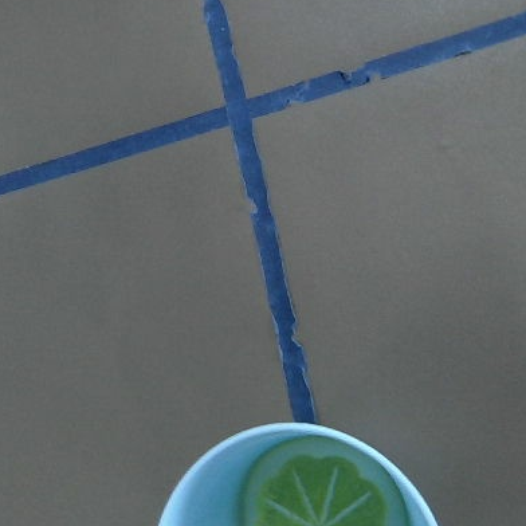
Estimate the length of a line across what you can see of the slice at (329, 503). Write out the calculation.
Physical size ≈ 5.7 cm
Endpoints: (244, 503), (403, 503)
Apparent size = 403 − 244 = 159 px
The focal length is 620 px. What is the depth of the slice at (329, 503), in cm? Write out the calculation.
Distance = focal length × physical size / apparent size = 620 × 5.7 / 159 = 22.2 cm
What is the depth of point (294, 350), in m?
0.25
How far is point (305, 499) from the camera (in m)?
0.23
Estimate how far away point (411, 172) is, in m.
0.26
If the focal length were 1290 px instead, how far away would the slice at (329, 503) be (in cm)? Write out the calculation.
Distance = focal length × physical size / apparent size = 1290 × 5.7 / 159 = 46.2 cm
